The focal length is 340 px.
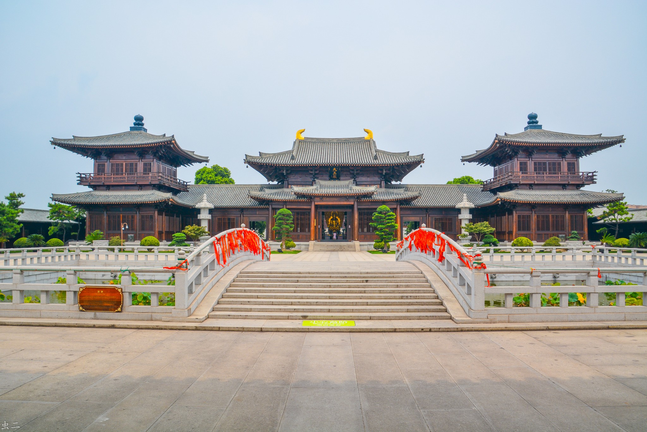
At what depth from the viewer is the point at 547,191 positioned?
31125 millimetres

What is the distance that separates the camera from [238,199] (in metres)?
34.2

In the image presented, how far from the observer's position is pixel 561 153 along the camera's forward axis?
3147cm

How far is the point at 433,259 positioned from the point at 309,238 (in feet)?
63.8

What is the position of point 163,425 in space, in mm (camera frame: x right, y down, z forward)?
(-1824, 2383, 3873)

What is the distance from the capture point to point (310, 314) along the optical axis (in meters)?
8.59

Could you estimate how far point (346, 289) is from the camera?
32.8 feet

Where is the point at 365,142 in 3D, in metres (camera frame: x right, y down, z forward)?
(4.40, -7.79, 36.03)

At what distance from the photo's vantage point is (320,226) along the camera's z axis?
3081cm

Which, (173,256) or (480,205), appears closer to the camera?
(173,256)

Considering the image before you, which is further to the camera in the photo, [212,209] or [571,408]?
[212,209]

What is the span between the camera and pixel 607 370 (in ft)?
17.6

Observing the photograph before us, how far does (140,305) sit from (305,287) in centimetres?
447

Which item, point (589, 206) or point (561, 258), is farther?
point (589, 206)

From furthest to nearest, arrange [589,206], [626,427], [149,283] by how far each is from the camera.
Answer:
[589,206] > [149,283] > [626,427]

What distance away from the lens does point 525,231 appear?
98.2 ft

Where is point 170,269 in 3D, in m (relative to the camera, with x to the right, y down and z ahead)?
(-3.61, 1.26, 8.02)

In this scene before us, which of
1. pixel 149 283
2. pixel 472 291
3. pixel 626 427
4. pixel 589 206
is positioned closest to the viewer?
pixel 626 427

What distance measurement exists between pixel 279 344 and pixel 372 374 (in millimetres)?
2217

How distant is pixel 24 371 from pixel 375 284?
797cm

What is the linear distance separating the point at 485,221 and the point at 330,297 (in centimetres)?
2553

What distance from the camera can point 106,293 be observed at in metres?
8.25

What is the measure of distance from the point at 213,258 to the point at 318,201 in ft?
64.7
